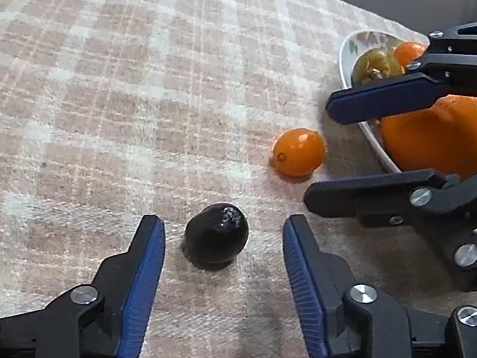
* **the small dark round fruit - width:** 3 cm
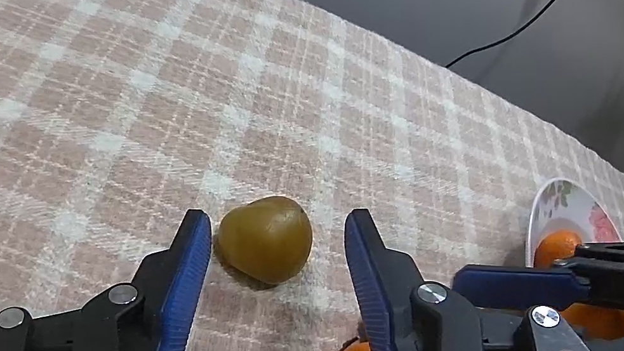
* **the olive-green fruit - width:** 4 cm
